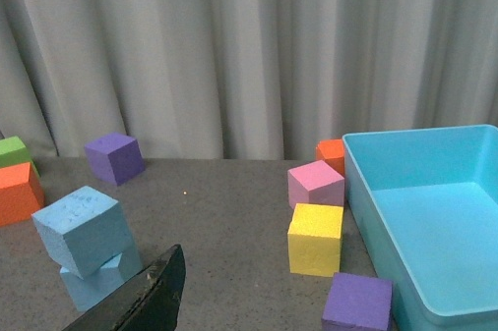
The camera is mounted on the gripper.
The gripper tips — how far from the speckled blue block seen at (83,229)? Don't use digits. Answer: Three hundred fifty millimetres.
